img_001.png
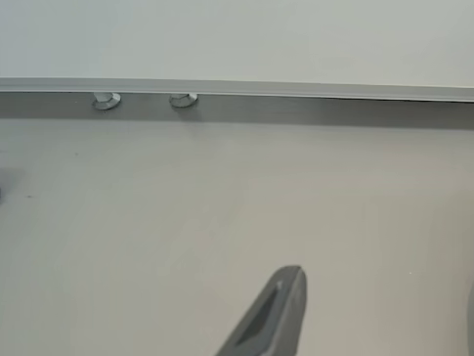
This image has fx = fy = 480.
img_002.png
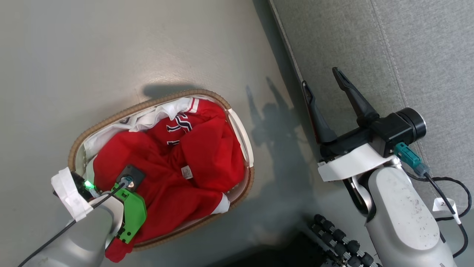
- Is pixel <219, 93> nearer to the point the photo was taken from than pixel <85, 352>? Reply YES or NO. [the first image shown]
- NO
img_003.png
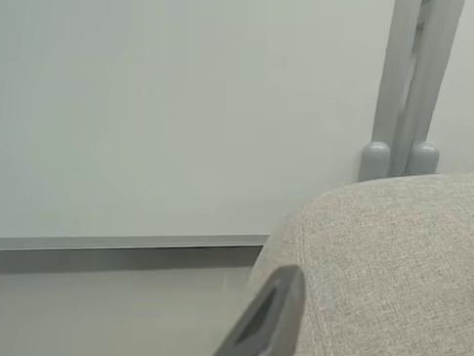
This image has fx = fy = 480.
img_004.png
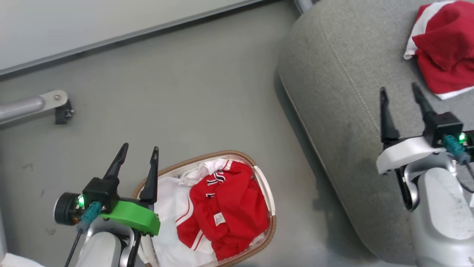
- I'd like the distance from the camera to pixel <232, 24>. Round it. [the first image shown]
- 58 centimeters
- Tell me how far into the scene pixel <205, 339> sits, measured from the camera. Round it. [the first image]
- 48 centimeters
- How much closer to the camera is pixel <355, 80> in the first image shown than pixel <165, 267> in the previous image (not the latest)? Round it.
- 18 centimeters
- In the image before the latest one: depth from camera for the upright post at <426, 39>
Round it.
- 55 centimeters
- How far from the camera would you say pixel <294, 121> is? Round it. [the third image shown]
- 61 centimeters
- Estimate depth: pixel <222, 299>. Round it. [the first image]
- 51 centimeters
